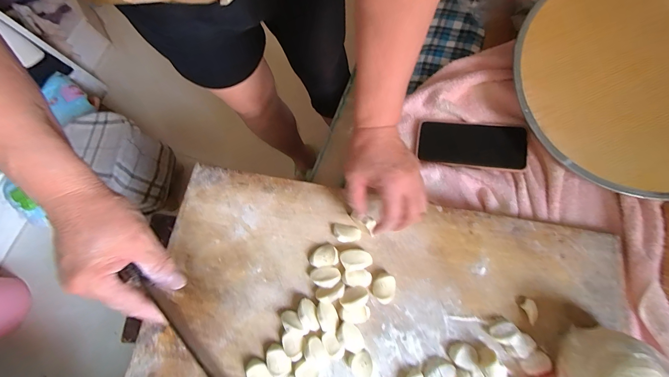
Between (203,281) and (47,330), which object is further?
(47,330)

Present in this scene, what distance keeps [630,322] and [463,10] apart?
1.755ft

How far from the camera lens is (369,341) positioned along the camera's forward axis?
362 millimetres

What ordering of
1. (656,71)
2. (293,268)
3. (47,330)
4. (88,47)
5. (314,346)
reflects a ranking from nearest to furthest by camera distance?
(314,346), (293,268), (656,71), (47,330), (88,47)

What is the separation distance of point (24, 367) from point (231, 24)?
131.4 centimetres

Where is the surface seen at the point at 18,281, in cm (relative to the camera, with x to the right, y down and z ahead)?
(-114.5, 33.5, 107.2)

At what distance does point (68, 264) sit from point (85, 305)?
3.829 ft

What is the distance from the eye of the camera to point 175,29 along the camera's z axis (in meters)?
0.425

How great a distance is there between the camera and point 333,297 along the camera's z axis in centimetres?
36.0

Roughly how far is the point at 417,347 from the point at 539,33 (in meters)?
0.525

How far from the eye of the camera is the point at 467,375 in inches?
13.33

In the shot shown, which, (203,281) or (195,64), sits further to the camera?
(195,64)

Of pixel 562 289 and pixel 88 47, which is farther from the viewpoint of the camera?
pixel 88 47

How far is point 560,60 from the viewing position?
476 mm

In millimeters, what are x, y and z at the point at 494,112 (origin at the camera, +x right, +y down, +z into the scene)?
(253, -120, 468)

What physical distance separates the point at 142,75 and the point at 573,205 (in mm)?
1646

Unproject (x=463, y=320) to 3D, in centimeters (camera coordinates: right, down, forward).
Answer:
(16.0, 16.4, 36.7)

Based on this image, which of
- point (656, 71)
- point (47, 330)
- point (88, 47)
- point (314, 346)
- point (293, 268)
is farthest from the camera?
point (88, 47)

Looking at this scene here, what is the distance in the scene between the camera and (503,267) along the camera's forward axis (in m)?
0.382

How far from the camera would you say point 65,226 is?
9.23 inches

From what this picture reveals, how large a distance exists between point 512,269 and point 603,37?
1.280ft

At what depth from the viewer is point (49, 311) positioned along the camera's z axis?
41.12 inches

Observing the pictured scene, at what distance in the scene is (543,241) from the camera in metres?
0.392
